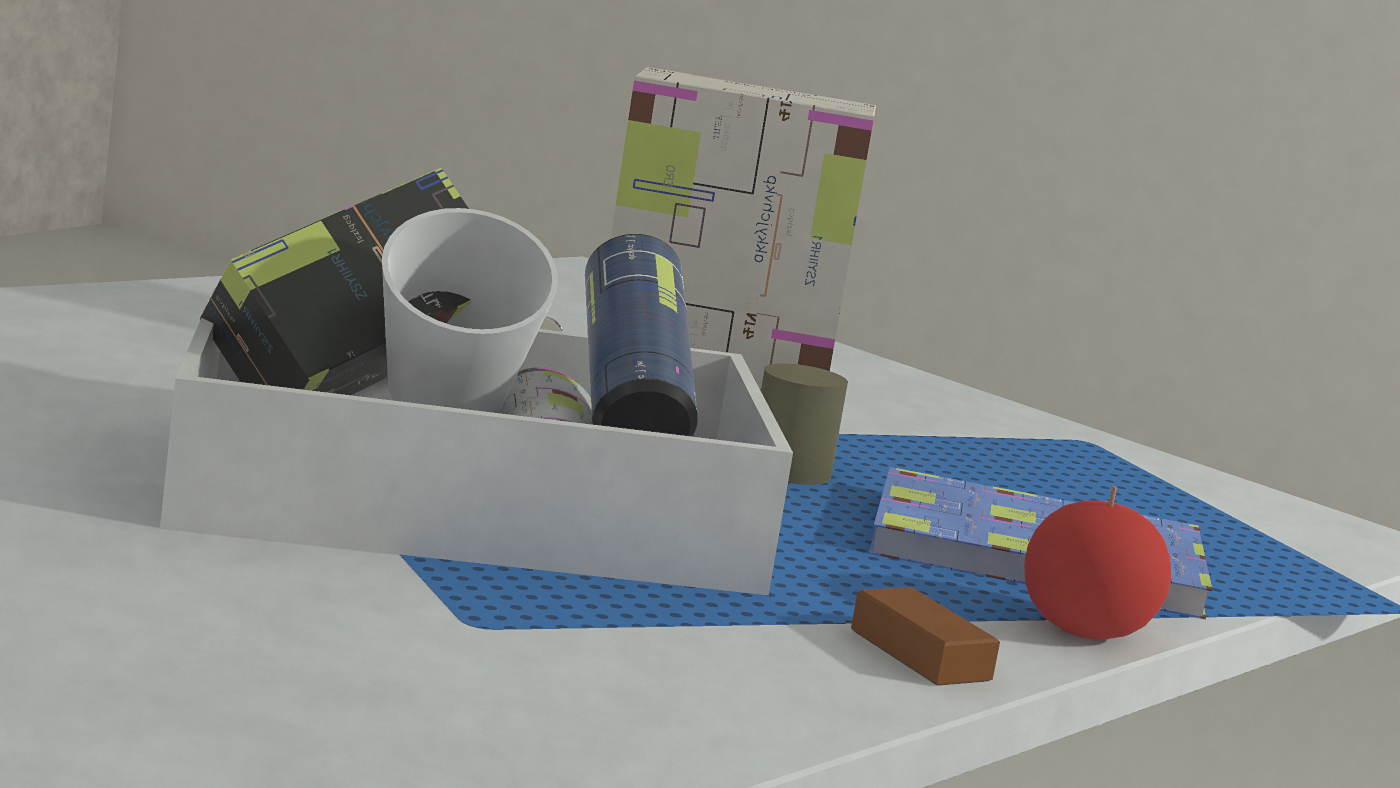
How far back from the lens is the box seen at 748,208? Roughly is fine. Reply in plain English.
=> Close to 1.4 m.
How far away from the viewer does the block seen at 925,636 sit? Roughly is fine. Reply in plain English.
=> Close to 1.1 m.
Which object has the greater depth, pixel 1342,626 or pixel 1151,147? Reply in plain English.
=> Pixel 1151,147 is more distant.
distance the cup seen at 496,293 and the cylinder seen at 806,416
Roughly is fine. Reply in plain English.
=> It's about 0.2 m.
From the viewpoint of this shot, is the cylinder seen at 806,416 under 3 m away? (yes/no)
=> Yes.
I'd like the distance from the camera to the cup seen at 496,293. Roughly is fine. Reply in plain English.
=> Maybe 1.2 m.
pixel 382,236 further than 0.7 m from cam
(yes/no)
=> Yes.
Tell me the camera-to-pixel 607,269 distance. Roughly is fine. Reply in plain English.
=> 1.2 m, roughly.
